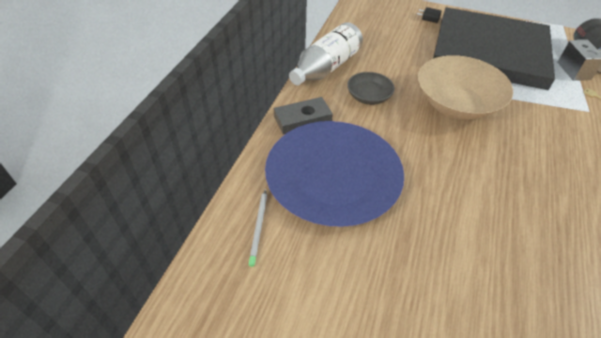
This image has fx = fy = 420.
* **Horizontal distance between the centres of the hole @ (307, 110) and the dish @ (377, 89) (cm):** 15.0
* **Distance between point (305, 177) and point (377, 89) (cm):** 28.1
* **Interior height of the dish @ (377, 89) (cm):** 1.6
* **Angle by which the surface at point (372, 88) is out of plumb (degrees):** 90
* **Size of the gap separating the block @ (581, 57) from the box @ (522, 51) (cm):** 2.3
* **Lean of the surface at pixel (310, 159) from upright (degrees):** 90
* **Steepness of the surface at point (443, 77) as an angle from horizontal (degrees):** 48
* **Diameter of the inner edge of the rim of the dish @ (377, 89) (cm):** 8.8
